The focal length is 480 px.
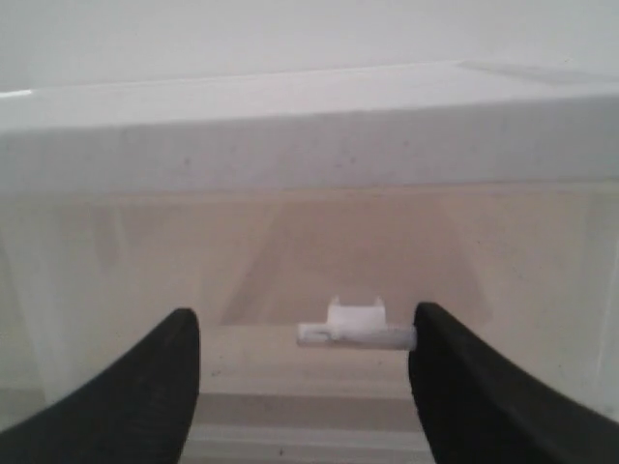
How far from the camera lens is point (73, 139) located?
0.12 m

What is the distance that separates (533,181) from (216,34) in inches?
11.66

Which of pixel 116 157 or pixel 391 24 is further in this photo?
pixel 391 24

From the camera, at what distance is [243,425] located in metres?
0.15

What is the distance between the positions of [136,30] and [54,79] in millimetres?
78

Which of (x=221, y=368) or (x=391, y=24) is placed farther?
(x=391, y=24)

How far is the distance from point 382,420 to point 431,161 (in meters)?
0.08

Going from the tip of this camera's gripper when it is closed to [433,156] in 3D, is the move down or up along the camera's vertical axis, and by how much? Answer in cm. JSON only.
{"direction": "up", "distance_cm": 4.4}

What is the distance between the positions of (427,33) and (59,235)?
0.926ft

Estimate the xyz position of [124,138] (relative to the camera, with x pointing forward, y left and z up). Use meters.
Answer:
(0.113, 0.043, 0.017)

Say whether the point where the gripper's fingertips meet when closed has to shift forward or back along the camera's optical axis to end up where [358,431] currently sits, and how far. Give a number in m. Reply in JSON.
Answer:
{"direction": "forward", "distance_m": 0.023}

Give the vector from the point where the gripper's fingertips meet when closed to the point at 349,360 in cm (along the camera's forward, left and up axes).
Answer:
(3.0, -1.4, -1.4)

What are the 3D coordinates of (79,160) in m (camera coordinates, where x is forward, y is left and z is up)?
(0.116, 0.055, 0.012)

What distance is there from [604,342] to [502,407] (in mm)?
85

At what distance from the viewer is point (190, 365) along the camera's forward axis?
0.11 metres

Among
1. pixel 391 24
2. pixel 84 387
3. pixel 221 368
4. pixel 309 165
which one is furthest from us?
pixel 391 24

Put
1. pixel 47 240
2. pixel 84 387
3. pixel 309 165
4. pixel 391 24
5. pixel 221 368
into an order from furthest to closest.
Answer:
pixel 391 24 → pixel 221 368 → pixel 47 240 → pixel 309 165 → pixel 84 387

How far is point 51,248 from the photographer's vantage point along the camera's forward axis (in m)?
0.13

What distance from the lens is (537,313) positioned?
14.2cm

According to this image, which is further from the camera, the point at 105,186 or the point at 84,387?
the point at 105,186

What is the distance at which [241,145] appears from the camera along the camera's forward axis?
0.360ft

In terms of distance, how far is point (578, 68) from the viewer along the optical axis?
32.6 cm

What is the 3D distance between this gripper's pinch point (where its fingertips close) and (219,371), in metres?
0.05

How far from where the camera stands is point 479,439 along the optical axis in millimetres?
80

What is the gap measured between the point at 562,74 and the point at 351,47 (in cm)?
14.5

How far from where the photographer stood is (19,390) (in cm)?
15.3

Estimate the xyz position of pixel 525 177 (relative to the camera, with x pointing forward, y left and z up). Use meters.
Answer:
(0.103, -0.047, 0.008)
